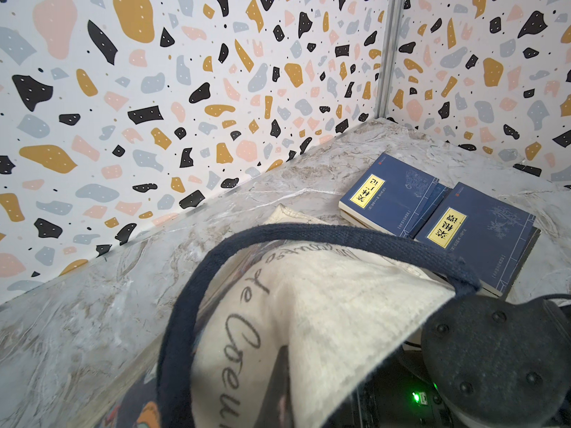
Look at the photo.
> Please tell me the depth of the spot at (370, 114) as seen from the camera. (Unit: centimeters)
82.9
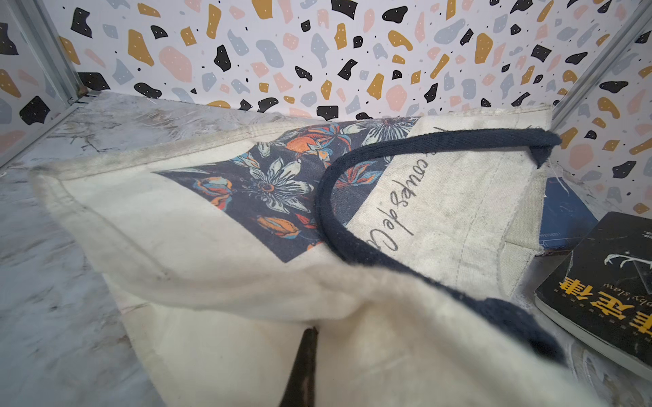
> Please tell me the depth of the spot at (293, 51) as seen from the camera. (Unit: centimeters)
47.2
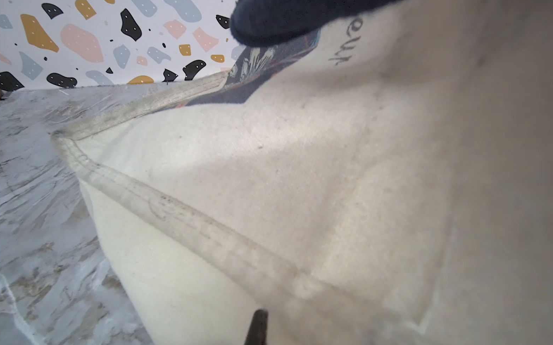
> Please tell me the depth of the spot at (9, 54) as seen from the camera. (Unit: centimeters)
40.7
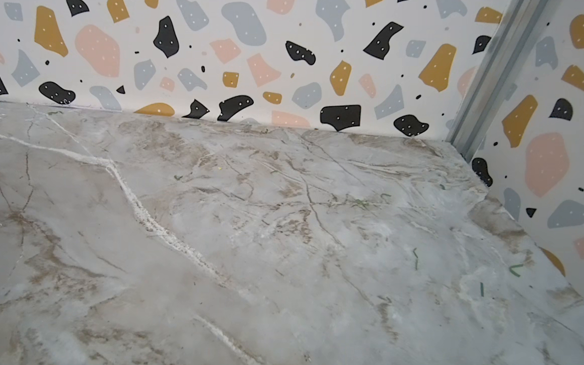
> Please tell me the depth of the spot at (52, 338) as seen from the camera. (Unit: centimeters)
17.7
